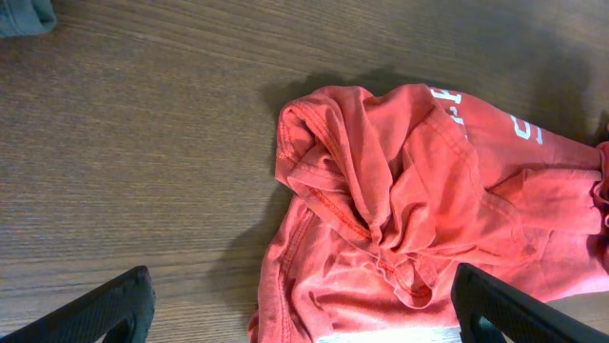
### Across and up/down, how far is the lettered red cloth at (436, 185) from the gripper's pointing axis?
Right: 101 mm / down: 40 mm

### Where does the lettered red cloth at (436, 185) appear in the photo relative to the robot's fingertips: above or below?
Above

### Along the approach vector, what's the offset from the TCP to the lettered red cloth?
Approximately 136 mm

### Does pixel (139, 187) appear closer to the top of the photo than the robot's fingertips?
Yes

